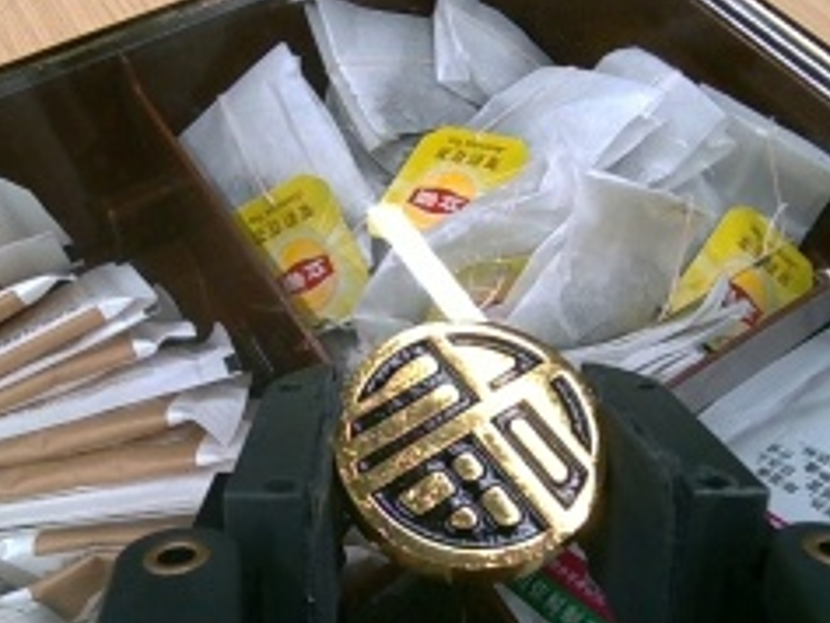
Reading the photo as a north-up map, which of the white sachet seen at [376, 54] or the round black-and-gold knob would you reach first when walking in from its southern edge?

the round black-and-gold knob

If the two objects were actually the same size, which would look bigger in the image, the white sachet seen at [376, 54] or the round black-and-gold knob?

the round black-and-gold knob

